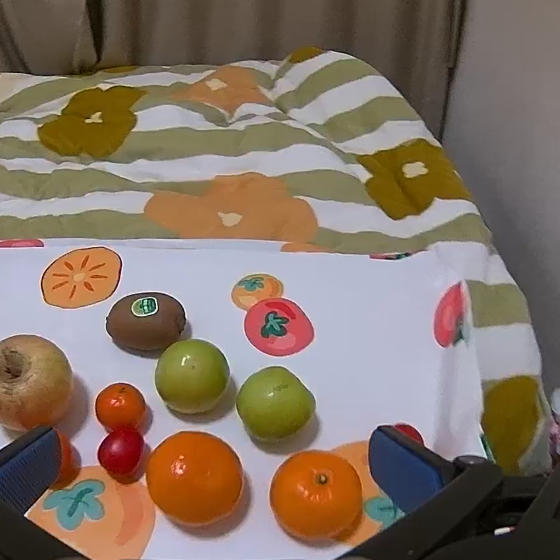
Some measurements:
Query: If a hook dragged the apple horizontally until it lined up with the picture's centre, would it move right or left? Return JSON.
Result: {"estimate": "right"}
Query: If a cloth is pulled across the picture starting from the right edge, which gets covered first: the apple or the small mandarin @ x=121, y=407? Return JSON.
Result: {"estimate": "the small mandarin"}
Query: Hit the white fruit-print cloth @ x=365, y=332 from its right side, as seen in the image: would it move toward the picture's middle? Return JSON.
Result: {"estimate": "yes"}
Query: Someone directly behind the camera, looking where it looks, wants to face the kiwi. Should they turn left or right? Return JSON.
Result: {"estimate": "left"}
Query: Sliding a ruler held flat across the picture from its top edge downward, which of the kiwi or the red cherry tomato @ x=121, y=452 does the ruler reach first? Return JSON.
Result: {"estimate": "the kiwi"}
